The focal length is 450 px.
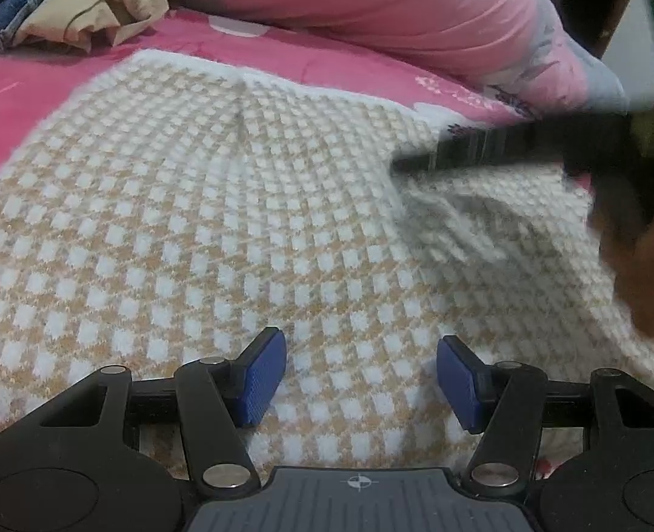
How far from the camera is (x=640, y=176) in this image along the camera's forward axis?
0.134 meters

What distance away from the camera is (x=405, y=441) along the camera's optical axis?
0.444 feet

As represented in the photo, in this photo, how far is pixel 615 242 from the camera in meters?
0.161

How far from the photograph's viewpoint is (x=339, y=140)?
0.268 metres

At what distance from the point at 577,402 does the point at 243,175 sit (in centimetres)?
18.9

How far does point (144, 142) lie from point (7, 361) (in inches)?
5.40

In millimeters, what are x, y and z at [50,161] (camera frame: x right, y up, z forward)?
(-115, 41, 158)

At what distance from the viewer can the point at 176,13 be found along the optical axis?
576 mm

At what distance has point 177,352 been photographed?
0.424 feet

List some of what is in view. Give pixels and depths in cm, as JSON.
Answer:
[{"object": "tan-and-white checked knit sweater", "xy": [166, 227], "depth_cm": 16.4}]

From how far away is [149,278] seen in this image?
144 millimetres

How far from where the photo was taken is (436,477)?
0.062 metres

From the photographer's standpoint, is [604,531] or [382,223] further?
[382,223]

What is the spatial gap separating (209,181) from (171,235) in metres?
0.056

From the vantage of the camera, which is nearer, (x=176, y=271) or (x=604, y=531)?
(x=604, y=531)

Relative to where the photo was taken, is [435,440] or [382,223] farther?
[382,223]

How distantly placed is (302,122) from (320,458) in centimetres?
21.1

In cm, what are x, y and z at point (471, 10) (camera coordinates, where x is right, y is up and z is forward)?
(24.7, 44.5, 66.9)
